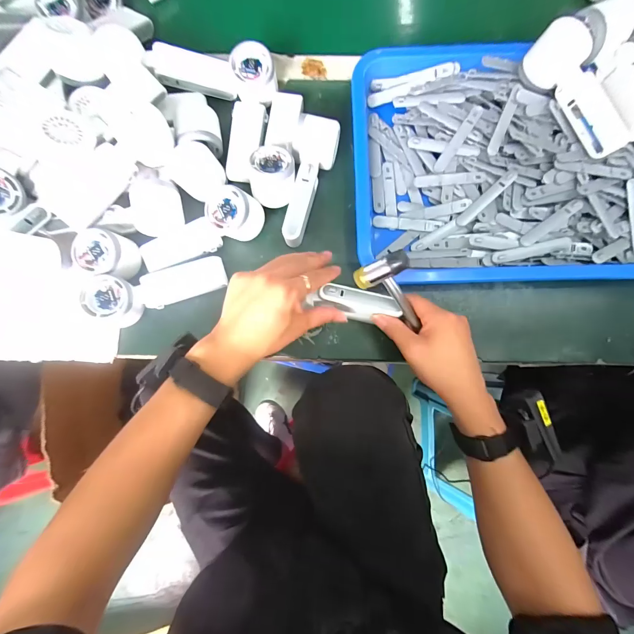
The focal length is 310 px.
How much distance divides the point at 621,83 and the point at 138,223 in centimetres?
62.7

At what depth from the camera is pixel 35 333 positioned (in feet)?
1.799

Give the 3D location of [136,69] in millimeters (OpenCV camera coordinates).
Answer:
(-232, -317, 398)

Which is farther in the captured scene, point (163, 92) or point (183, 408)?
point (163, 92)

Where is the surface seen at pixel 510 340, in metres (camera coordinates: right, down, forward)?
(0.255, 0.031, 0.411)

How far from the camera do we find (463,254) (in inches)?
15.76

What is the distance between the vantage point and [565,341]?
0.407 metres

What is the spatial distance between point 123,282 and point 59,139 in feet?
0.532

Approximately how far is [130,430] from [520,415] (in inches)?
15.07

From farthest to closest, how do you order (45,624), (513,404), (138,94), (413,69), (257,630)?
1. (413,69)
2. (138,94)
3. (513,404)
4. (257,630)
5. (45,624)

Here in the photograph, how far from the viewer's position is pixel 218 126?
1.380 ft

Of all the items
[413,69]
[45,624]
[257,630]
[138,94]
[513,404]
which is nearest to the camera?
[45,624]

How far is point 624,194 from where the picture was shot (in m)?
0.396

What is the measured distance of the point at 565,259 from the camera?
390 mm

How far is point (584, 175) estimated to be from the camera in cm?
39.4

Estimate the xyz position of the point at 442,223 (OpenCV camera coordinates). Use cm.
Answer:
(16.7, -12.4, 41.4)

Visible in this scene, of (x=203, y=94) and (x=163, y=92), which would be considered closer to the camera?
(x=163, y=92)

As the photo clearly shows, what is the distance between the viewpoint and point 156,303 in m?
0.399

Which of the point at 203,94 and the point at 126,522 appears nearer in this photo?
the point at 126,522

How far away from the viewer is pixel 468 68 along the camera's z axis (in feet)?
1.396

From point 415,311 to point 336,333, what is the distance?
106 millimetres

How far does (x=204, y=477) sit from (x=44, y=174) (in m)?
0.505

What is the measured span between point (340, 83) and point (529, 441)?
20.46 inches
